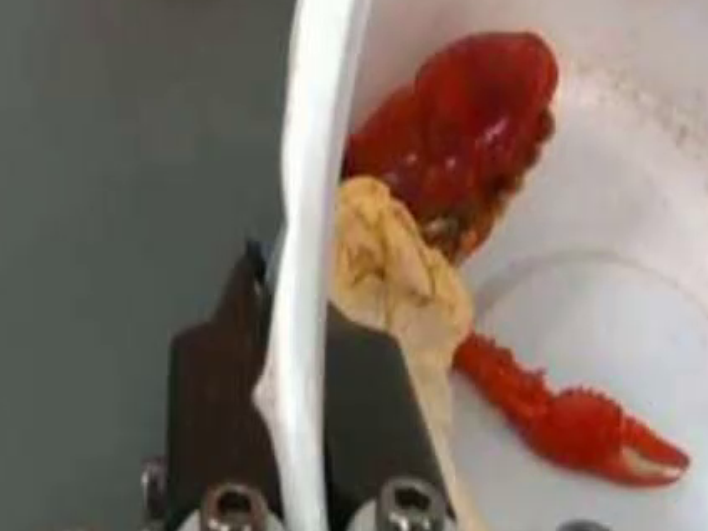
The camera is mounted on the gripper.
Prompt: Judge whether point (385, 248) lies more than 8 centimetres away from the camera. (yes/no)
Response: yes

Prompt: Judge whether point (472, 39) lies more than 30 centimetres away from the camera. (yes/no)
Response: no

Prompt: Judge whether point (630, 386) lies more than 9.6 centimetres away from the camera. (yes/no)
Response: yes

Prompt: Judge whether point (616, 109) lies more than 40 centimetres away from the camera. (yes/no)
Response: no

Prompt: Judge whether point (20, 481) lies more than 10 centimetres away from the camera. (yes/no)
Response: yes

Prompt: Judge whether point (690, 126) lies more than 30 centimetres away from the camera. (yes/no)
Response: no

